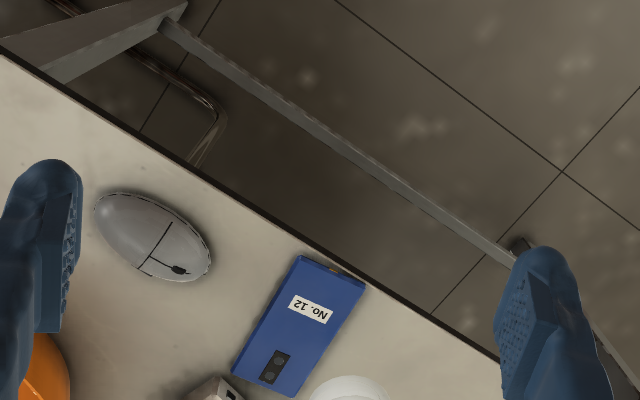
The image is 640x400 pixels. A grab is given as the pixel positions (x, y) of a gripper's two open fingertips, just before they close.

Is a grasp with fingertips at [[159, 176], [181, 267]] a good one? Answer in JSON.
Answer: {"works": false, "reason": "finger_hits_object"}

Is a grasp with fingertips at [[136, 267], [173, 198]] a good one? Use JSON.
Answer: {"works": true}

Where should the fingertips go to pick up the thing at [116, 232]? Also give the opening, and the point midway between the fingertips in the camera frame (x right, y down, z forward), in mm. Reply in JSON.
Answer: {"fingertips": [[132, 267], [176, 199]], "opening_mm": 81, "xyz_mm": [-146, 30, 518]}

